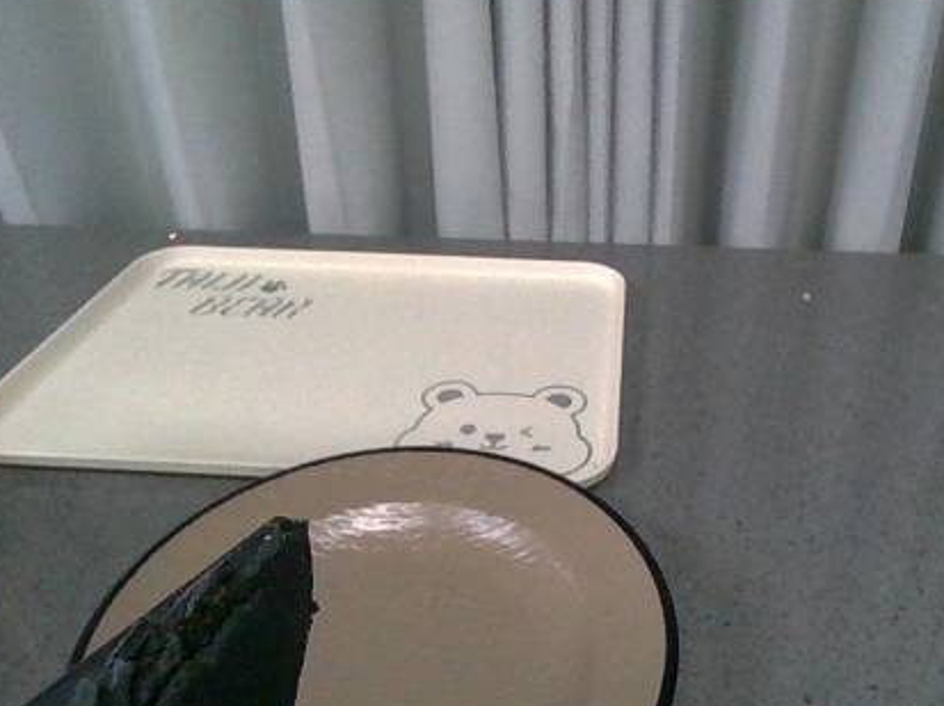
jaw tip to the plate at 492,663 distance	11.4 in
